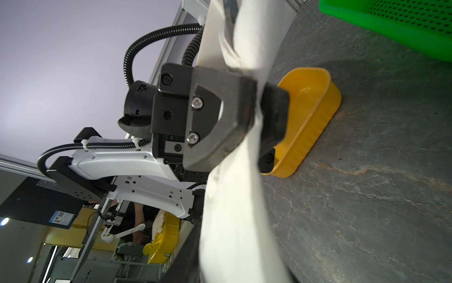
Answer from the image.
Before approaching the green basket near column 415, row 22, how far must I move horizontally and vertically to be lined up?
Options: right: 12.4 inches, up: 5.0 inches | right: 12.4 inches, down: 5.0 inches | left: 12.4 inches, down: 5.0 inches | left: 12.4 inches, up: 5.0 inches
=> right: 12.4 inches, up: 5.0 inches
State the distance between the gripper fingertips and the yellow bowl near column 314, row 94.
Options: 8.3 inches | 4.4 inches | 15.6 inches
=> 15.6 inches
Distance the end effector must still advance to come level with the green basket near column 415, row 22?
Options: 4.8 inches | 2.4 inches | 1.2 inches | 9.9 inches
=> 9.9 inches
